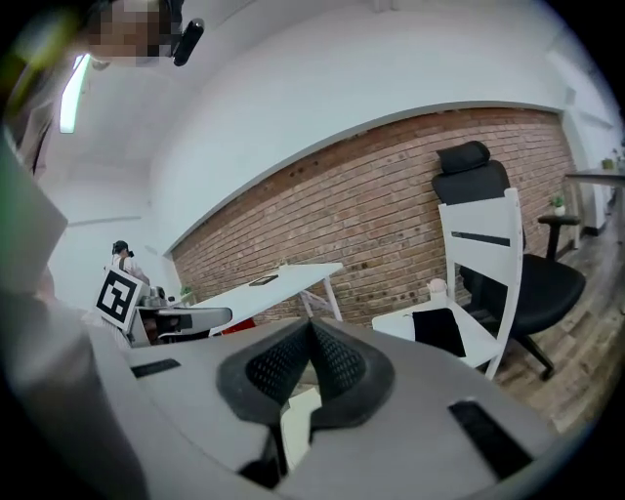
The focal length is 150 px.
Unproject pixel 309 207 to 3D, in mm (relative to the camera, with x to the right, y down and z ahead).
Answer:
(-35, -267, 976)

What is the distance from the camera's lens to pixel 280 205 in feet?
3.413

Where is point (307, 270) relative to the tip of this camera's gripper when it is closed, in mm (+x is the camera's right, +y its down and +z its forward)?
(-27, 60, 581)

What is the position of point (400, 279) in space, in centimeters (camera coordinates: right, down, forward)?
(55.7, 21.1, 85.8)

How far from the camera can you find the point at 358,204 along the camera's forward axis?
2.865ft

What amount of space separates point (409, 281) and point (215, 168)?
1707mm

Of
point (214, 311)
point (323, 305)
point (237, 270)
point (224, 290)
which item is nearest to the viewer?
point (214, 311)

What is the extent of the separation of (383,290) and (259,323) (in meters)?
1.174

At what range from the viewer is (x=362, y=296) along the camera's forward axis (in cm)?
95.6

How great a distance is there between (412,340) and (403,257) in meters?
0.543

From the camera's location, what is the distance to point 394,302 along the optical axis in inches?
35.15

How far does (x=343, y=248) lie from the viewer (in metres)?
0.949

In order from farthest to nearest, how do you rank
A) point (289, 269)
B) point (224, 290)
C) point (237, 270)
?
point (224, 290) → point (237, 270) → point (289, 269)

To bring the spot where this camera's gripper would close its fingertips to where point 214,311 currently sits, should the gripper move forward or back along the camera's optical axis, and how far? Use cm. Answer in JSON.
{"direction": "forward", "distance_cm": 5.3}

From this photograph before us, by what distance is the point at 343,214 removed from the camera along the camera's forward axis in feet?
2.996

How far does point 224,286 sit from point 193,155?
54.84 inches

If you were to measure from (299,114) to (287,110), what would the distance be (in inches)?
4.06

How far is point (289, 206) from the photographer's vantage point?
40.14 inches

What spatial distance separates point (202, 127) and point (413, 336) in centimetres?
218.0

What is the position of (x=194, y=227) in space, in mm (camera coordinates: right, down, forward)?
(-1253, -210, 1294)

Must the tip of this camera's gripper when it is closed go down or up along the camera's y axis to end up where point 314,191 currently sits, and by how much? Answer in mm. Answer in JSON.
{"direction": "up", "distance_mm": 420}

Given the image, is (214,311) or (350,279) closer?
(214,311)

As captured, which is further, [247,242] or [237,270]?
[237,270]

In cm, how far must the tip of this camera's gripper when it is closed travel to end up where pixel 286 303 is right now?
115.5

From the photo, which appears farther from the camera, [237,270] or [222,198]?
[237,270]

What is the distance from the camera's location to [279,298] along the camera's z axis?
0.449 m

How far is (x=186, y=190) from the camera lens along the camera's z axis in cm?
119.8
